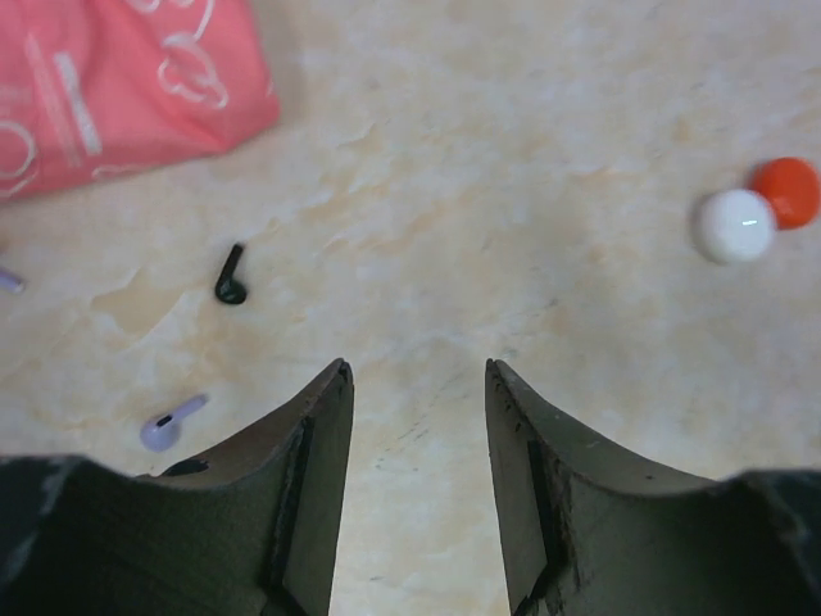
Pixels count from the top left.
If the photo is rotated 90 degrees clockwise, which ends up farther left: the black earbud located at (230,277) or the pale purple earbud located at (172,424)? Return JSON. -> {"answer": "the pale purple earbud"}
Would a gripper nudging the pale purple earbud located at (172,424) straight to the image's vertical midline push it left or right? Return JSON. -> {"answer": "right"}
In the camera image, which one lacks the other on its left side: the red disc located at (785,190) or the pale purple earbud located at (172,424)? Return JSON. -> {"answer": "the pale purple earbud"}
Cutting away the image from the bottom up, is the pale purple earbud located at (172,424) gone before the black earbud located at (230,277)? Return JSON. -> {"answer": "yes"}
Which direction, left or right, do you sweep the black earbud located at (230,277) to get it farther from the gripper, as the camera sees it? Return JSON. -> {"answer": "left"}
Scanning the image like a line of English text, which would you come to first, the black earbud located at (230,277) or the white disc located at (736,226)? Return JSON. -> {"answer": "the black earbud"}
